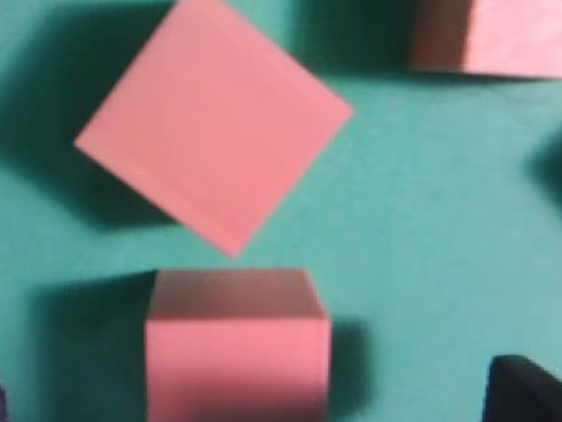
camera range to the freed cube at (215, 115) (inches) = 4.1
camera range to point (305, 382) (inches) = 4.5
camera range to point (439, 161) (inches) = 5.6
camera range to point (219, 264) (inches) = 5.6
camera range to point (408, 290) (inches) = 5.8
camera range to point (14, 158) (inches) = 5.2
